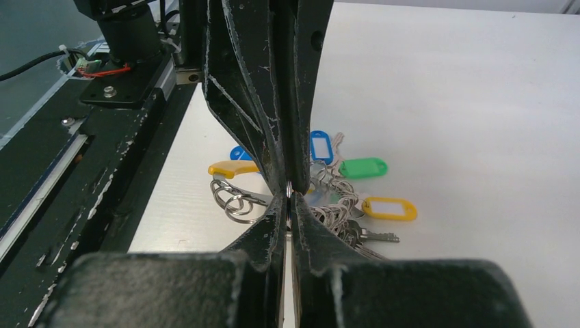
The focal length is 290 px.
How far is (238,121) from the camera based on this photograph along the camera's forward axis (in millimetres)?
176

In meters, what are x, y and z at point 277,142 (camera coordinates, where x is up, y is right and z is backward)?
(0.011, -0.008, -0.146)

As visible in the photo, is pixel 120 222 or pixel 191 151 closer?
pixel 120 222

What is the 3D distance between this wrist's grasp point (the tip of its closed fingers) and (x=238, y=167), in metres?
0.13

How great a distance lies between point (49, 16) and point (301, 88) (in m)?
0.54

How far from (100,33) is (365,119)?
41.5 centimetres

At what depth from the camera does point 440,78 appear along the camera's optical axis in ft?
1.31

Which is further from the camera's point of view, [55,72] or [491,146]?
[55,72]

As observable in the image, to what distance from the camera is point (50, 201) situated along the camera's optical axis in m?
0.26

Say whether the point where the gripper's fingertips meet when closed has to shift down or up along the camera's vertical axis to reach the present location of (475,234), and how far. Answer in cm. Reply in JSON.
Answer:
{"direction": "down", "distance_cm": 4.3}

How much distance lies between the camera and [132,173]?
29.1 cm

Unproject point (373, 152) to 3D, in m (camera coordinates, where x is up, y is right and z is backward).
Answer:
(0.012, 0.085, -0.307)

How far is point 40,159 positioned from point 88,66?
14.8cm

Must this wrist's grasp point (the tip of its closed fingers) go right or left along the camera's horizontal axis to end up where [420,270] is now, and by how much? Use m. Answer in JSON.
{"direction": "right", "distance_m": 0.016}

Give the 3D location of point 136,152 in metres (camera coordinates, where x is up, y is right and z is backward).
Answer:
(0.012, -0.161, -0.302)

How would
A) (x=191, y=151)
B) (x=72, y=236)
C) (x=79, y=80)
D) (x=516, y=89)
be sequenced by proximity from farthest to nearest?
(x=516, y=89) > (x=79, y=80) > (x=191, y=151) > (x=72, y=236)

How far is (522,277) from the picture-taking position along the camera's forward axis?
8.92 inches

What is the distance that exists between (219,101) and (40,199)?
0.20 metres

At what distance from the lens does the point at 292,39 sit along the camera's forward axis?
0.14 meters

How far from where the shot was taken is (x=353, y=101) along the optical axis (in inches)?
14.17

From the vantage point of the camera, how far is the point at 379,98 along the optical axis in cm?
36.6

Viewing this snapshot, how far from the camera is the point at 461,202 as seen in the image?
270mm

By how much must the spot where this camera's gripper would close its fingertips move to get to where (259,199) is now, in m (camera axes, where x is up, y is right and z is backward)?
(-0.013, -0.027, -0.106)

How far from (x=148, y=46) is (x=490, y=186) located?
41.9 centimetres

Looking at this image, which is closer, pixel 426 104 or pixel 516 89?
pixel 426 104

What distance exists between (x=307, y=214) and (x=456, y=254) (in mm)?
188

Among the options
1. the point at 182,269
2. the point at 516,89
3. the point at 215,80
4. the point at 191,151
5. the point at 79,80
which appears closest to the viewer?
the point at 182,269
